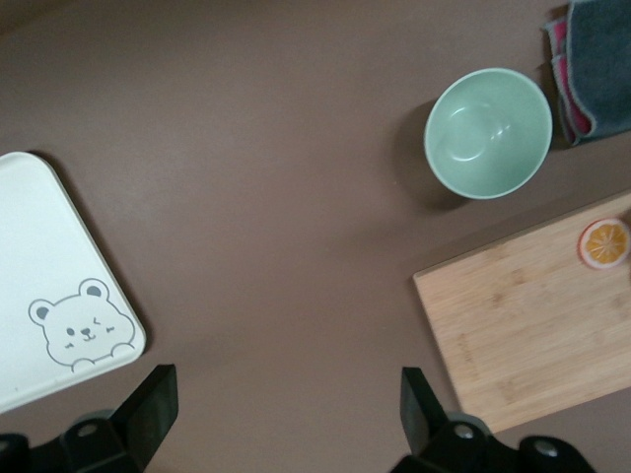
What vertical correction in the tool frame aligns the tool tip with the slice at (x=605, y=240)? Report lengths in metres. Answer in JSON. Use signs: + is down.
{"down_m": -0.027}
How far must the arm move sideways so the gripper is aligned with the white plate at (x=71, y=329)? Report lengths in metres. Answer in JSON. Positive means left.
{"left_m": 0.286}
Report fingertip-to-cutting board at (x=530, y=325) range. Report lengths in metres. Answer in JSON.
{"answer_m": 0.387}
Would the slice at (x=605, y=240) remain out ahead of the end effector after it moves 0.1 m forward? Answer in JSON.
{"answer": true}
How much does the wrist need to advance for the fingertips to be even with the white plate at (x=71, y=329)? Report lengths in metres. Answer in JSON.
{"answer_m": 0.291}
